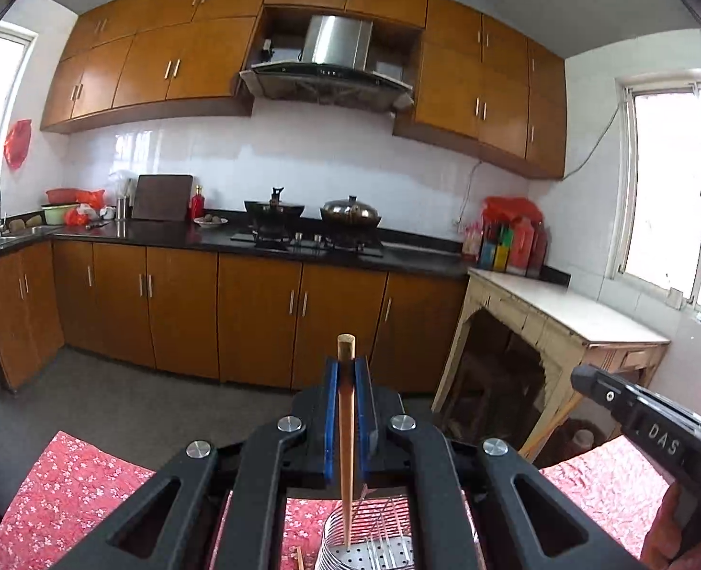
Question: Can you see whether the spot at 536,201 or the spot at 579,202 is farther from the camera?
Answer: the spot at 536,201

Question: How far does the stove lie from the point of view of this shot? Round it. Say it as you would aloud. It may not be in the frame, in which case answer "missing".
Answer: one hundred thirty-six centimetres

